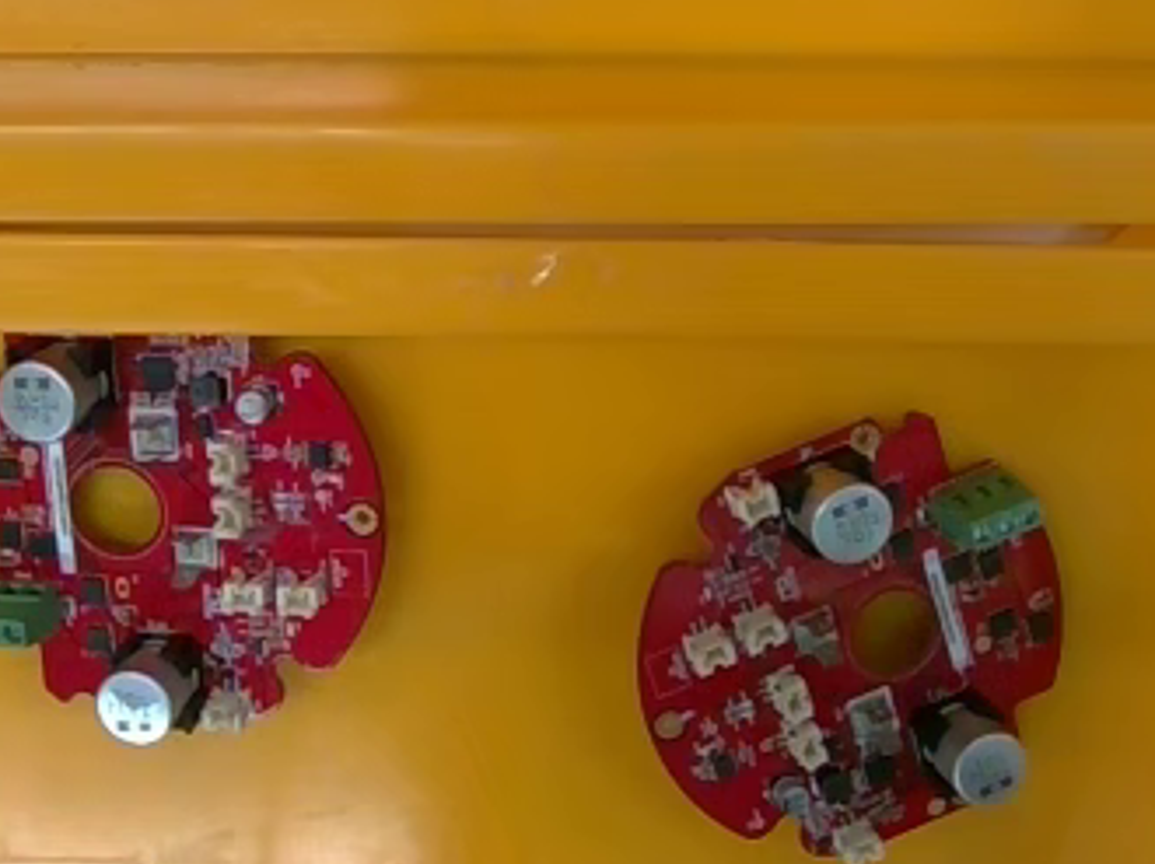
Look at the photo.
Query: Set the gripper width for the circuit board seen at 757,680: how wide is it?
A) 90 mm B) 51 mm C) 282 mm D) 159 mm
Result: A
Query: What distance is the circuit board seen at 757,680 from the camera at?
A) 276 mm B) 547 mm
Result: A
